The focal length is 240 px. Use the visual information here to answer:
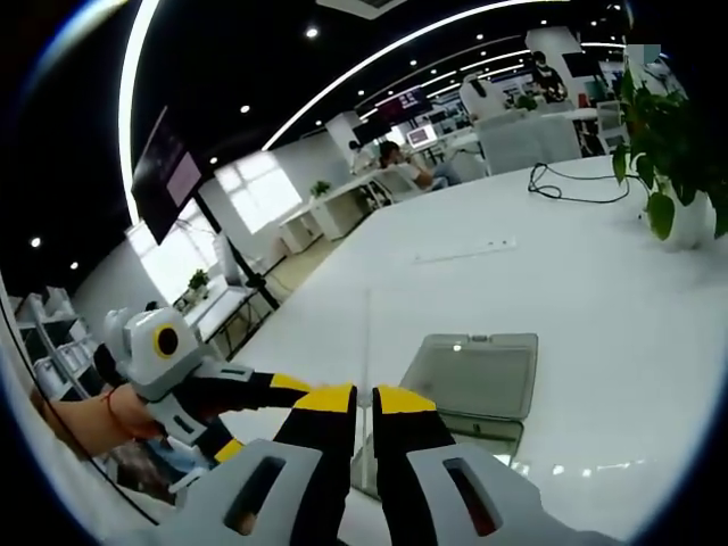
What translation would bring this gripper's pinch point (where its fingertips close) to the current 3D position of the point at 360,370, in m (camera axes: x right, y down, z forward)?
(-0.012, 0.095, 0.264)

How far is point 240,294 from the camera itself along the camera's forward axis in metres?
0.831

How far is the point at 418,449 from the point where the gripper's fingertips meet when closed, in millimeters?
69

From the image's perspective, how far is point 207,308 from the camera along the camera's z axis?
1.732 m

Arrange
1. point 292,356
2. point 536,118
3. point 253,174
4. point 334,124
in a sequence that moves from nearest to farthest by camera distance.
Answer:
point 292,356, point 536,118, point 253,174, point 334,124

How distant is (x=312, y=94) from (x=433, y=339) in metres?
5.165

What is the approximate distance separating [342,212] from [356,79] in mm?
3072

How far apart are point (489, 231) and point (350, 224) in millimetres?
3795

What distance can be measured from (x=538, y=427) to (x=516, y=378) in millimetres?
67

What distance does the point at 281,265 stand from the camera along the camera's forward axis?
4882mm

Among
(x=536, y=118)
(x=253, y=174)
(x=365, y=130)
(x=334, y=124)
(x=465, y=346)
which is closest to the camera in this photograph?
(x=465, y=346)

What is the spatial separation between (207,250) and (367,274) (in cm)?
464.0

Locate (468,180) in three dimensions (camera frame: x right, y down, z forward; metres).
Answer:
(1.056, -0.999, 2.153)

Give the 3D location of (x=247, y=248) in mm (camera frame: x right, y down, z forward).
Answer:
(-2457, -621, 4614)

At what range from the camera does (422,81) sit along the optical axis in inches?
170.99

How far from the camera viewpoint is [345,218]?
4.116 metres

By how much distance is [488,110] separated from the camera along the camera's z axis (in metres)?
1.507

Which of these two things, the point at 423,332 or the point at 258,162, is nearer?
the point at 423,332

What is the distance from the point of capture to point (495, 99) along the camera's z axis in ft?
4.768

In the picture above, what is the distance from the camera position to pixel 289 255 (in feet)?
17.131

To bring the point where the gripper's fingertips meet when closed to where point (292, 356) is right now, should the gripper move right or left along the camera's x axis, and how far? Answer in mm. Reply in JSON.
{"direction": "left", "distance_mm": 170}

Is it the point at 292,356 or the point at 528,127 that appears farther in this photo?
the point at 528,127

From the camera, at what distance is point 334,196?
373.1cm

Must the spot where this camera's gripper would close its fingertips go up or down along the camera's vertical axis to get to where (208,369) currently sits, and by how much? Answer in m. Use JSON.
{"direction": "down", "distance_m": 0.025}

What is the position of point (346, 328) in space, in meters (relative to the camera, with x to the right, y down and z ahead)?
(-0.040, 0.110, 0.519)

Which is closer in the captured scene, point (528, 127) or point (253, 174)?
point (528, 127)

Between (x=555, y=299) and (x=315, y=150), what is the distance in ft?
22.200
